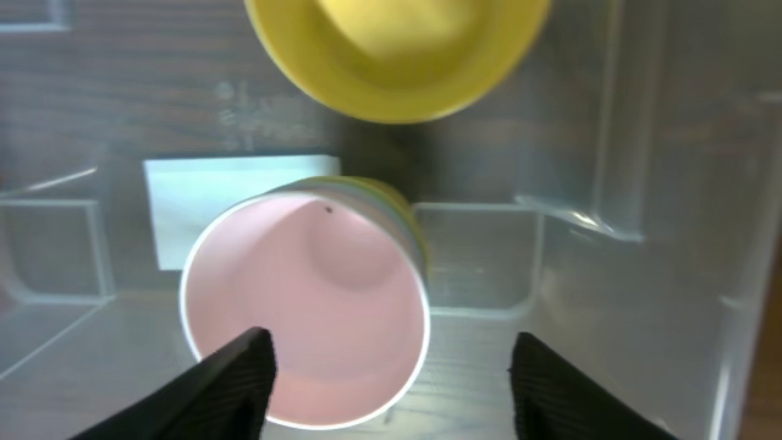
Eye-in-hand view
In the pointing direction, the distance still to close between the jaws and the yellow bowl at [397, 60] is 14 cm.
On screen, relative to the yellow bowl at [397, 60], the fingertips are lower.
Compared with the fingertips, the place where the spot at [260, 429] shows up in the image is lower.
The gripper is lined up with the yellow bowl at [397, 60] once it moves 0 cm right and 6 cm up.
